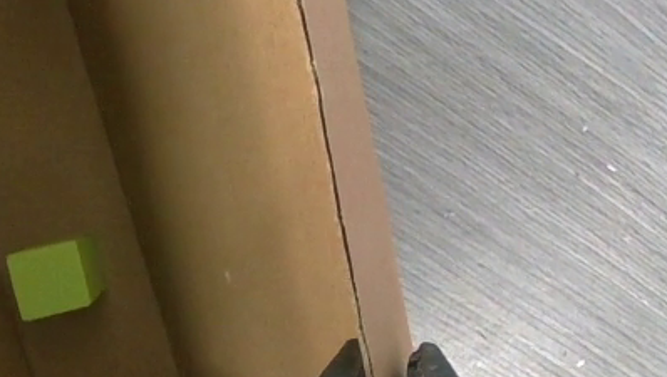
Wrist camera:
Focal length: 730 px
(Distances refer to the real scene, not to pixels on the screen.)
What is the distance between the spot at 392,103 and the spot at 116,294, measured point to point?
0.142 m
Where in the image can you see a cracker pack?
not in the image
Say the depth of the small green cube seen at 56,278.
0.292 m
